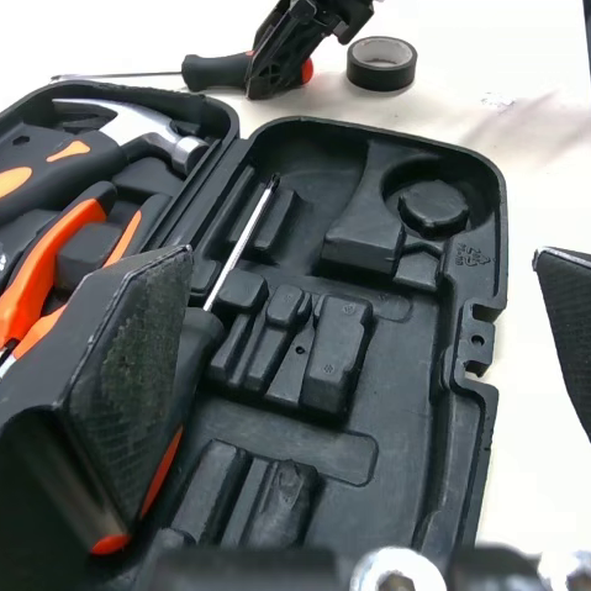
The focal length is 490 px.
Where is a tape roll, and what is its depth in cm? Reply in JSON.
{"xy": [380, 61], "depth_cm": 36.9}
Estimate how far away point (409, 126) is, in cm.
35.6
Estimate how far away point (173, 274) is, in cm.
8.8
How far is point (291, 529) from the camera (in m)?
0.157
